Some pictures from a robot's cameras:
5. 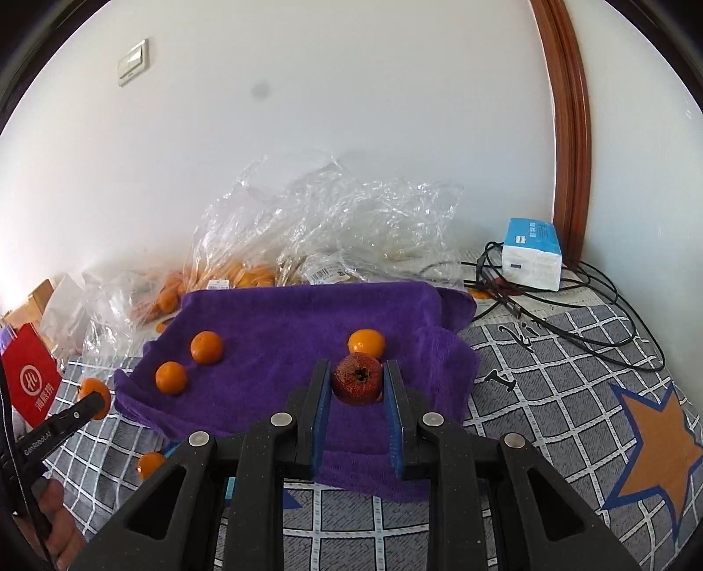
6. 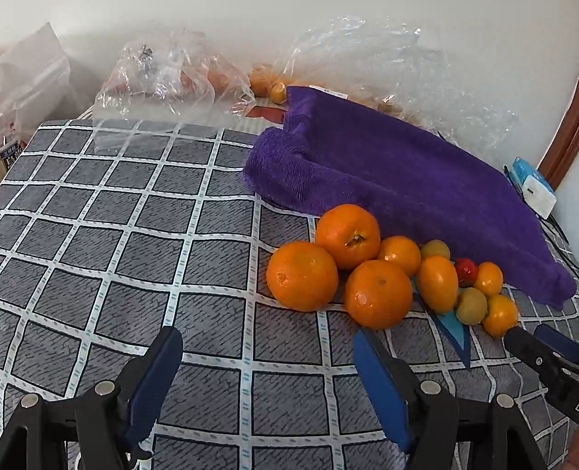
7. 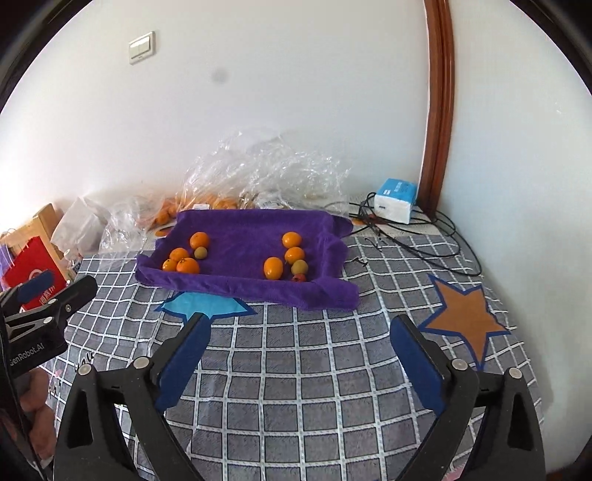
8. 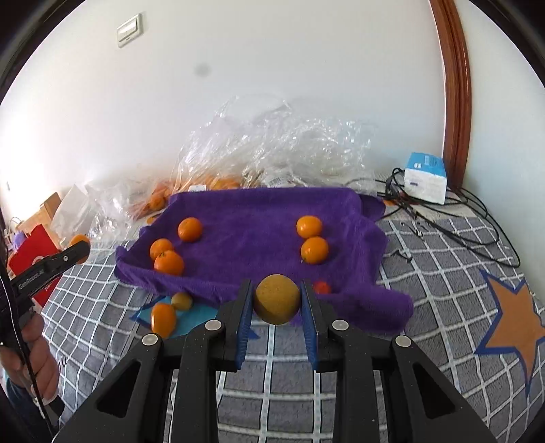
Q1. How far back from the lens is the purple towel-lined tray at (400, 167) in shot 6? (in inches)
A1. 12.1

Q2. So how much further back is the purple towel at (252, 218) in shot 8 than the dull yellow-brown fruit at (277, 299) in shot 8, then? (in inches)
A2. 9.5

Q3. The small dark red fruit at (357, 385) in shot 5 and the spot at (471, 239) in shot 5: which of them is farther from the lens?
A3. spot at (471, 239) in shot 5

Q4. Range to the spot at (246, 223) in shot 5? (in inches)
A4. 15.5

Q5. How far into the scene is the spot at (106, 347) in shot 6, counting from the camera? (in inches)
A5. 4.3

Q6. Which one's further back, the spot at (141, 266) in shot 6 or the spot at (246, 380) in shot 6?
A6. spot at (141, 266) in shot 6

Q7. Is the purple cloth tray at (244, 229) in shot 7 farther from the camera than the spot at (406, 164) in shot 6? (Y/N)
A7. Y.

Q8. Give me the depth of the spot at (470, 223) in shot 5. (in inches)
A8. 17.2

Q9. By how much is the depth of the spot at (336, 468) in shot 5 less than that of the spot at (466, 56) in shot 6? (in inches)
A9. 9.0

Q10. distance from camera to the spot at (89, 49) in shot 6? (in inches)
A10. 13.8

